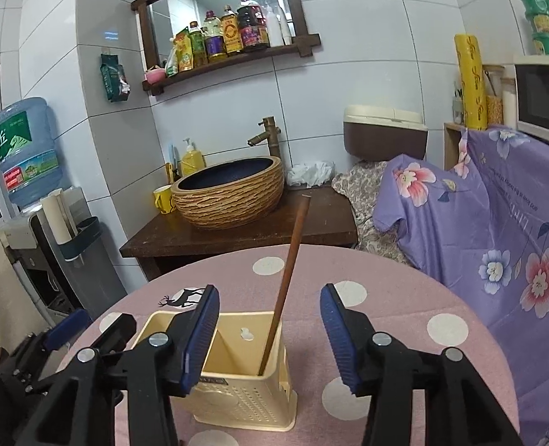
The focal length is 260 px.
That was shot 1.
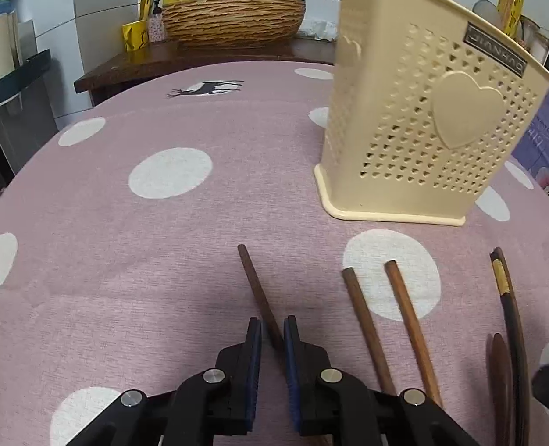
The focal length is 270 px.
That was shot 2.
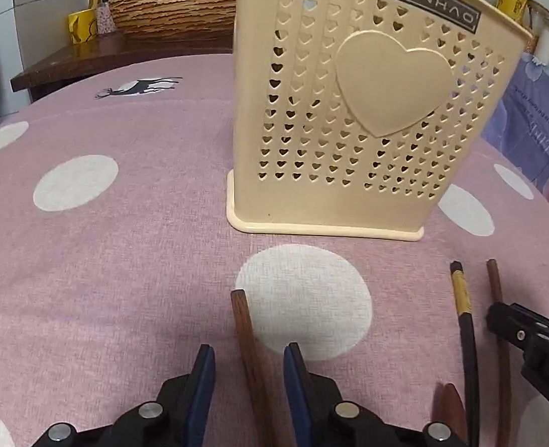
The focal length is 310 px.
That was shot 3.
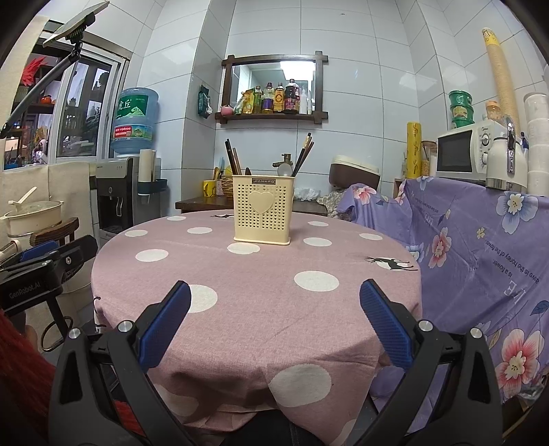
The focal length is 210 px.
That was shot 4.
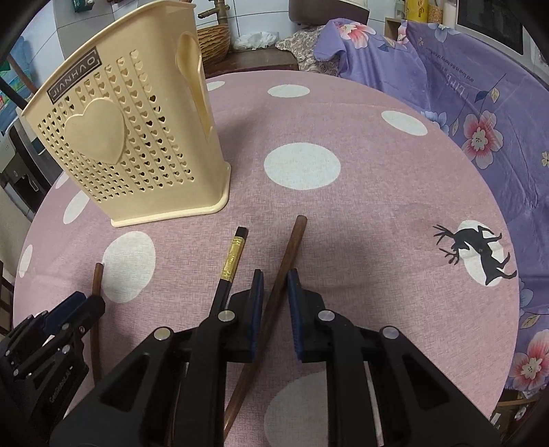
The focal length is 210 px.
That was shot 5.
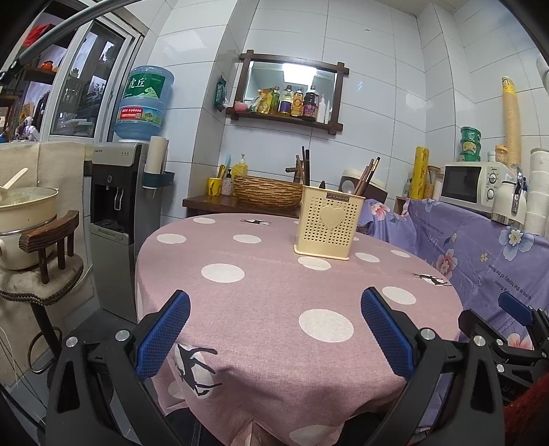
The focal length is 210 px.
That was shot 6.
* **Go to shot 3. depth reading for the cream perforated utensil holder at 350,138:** 139 mm
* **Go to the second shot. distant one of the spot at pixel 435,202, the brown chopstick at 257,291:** the spot at pixel 435,202
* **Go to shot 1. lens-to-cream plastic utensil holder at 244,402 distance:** 194 mm
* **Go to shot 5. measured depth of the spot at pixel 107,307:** 122 mm
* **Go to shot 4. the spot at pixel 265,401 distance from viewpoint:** 154 mm
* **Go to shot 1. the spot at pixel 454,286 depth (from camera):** 509 mm
